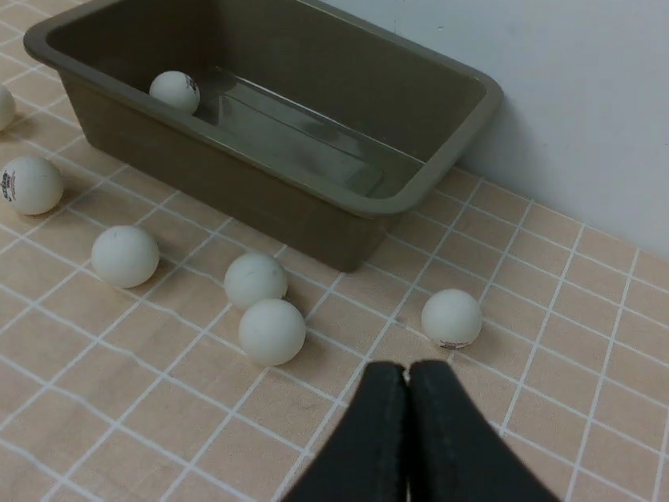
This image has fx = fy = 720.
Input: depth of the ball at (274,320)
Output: ~428mm
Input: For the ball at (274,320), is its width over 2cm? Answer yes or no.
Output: Yes
